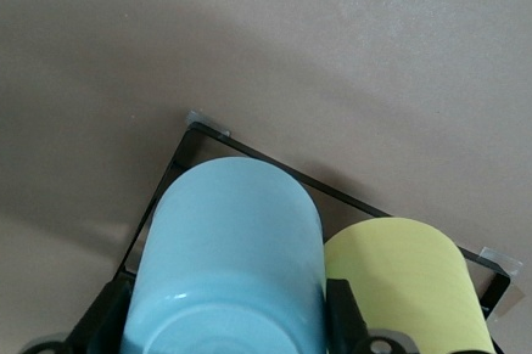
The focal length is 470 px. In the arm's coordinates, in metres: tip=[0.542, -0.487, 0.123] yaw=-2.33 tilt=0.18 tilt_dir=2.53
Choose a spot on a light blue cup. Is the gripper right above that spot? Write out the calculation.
Light blue cup: pixel (231, 301)
Where the gripper would land: (228, 300)
Offset right in the picture ~ 0.002 m
Offset up in the picture ~ 0.025 m
Picture right, in the arm's axes = (cos(yaw), sin(yaw)) = (cos(-2.33), sin(-2.33)) = (-0.688, -0.725)
Picture up, in the arm's axes = (-sin(yaw), cos(yaw)) = (0.725, -0.688)
Move = offset right * picture right + offset up * picture up = 0.002 * (-0.688, -0.725) + 0.025 * (0.725, -0.688) = (0.017, -0.019) m
Target = tip + move = (0.542, -0.487) + (0.017, -0.019) = (0.559, -0.506) m
Distance to move = sqrt(0.017**2 + (-0.019)**2) = 0.025 m
Lined up (within 0.02 m)? 0.025 >= 0.02, so no
